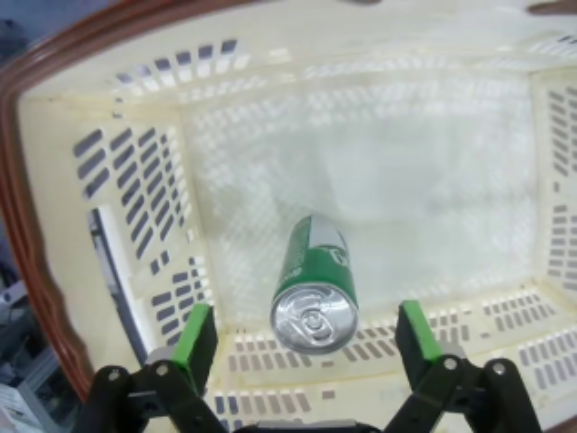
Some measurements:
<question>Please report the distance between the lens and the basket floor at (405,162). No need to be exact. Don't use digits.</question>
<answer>Twenty-eight centimetres.</answer>
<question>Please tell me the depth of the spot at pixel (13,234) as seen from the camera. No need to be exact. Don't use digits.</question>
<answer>Ten centimetres.</answer>
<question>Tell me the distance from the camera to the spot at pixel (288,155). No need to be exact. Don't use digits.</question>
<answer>Twenty-nine centimetres.</answer>
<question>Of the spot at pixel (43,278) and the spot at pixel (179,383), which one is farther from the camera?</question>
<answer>The spot at pixel (43,278).</answer>
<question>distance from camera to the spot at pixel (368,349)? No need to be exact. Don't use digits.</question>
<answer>Twenty-seven centimetres.</answer>
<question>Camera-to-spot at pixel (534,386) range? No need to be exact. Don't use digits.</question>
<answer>Seventeen centimetres.</answer>
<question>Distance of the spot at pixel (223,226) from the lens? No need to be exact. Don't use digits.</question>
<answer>Thirty-one centimetres.</answer>
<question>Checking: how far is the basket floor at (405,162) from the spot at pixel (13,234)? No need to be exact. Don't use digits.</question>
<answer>Twenty-nine centimetres.</answer>
